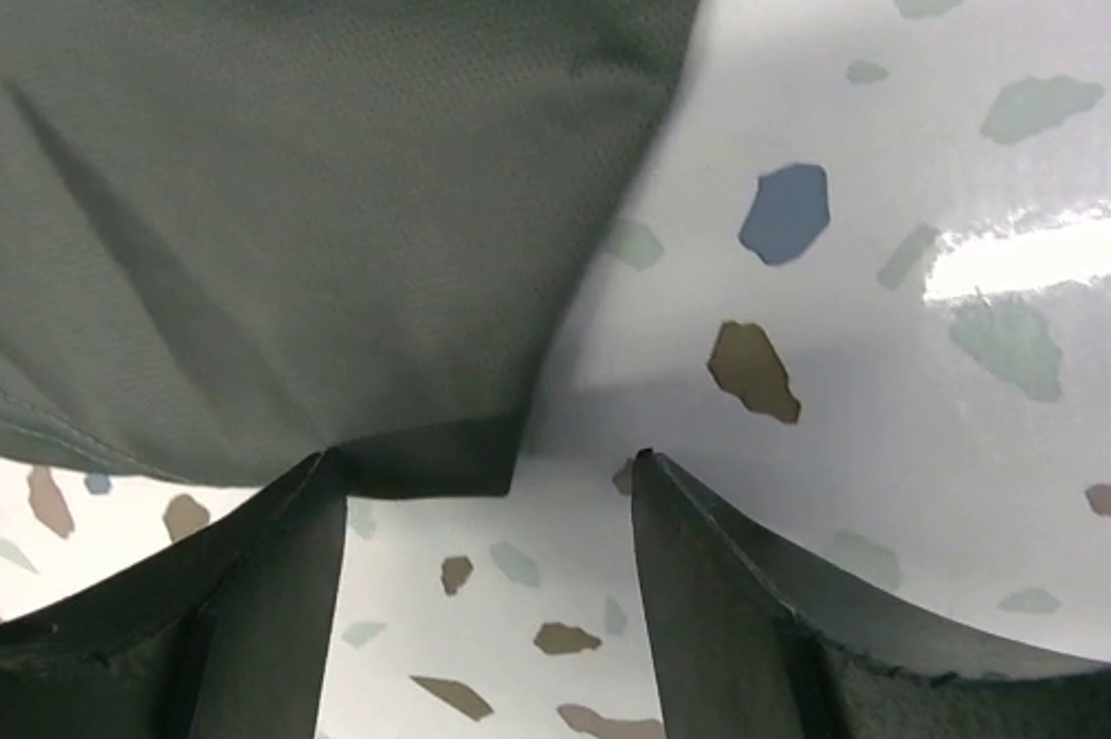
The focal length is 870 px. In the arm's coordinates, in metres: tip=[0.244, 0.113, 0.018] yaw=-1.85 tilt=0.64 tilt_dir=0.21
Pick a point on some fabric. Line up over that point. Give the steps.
Fabric: pixel (221, 150)
Spot straight below the gripper: (501, 458)
Offset right in the picture: about -0.050 m
Offset up in the picture: about 0.053 m
Picture right, in the arm's axes = (cos(yaw), sin(yaw)) = (cos(-1.85), sin(-1.85)) = (-0.276, -0.961)
Picture up, in the arm's axes = (-sin(yaw), cos(yaw)) = (0.961, -0.276)
Move = offset right * picture right + offset up * picture up = -0.050 * (-0.276, -0.961) + 0.053 * (0.961, -0.276) = (0.065, 0.033) m
Goal = tip + move = (0.244, 0.113) + (0.065, 0.033) = (0.309, 0.146) m
Length of the move = sqrt(0.065^2 + 0.033^2) = 0.073 m
Already lined up (within 0.02 m)? 0.073 >= 0.02, so no
